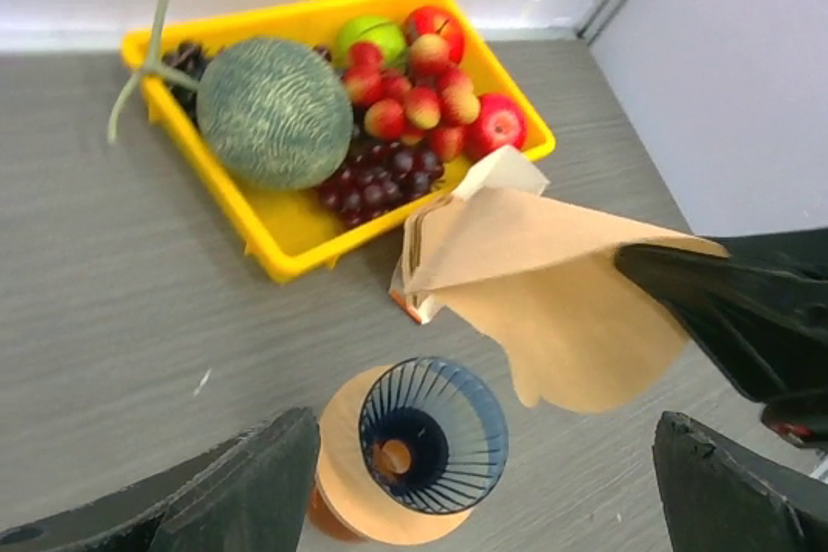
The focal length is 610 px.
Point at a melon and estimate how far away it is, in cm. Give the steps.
Location: (273, 107)
Edge pixels: (197, 113), (351, 113)
Size in the image = 351 − 197 = 154 px
Real size ≈ 11.7 cm
Depth = focal length × real size / size in the image = 610 × 11.7 / 154 = 46.3 cm
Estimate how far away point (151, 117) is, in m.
0.540
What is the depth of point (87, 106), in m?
0.528
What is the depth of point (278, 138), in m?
0.460
